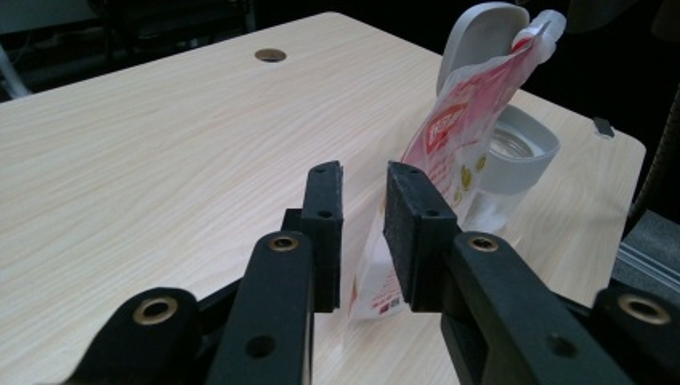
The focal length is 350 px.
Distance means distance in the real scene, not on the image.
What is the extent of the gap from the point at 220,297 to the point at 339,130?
1.212 feet

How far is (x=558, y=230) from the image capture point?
1.157 ft

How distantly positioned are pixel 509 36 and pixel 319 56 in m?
0.340

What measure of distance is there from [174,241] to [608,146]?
1.815 ft

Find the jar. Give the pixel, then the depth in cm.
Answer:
(520,148), 29.9 cm

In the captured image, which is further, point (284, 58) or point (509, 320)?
point (284, 58)

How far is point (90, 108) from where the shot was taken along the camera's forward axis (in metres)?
0.400

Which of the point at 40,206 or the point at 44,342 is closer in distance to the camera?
the point at 44,342

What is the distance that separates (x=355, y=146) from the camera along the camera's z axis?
0.408m

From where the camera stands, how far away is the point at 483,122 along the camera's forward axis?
0.170 metres

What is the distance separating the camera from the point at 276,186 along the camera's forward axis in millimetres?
347

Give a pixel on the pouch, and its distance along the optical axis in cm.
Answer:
[467,121], 16.0 cm

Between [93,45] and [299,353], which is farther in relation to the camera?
[93,45]

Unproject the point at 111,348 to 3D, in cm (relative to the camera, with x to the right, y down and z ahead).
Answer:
(-3.3, 2.3, 5.0)

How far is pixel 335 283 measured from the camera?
86mm

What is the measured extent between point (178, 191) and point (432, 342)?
256 mm

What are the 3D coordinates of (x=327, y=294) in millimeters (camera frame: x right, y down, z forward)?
(-3, 25, 86)

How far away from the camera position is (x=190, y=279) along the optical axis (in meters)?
0.267

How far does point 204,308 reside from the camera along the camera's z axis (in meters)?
0.067
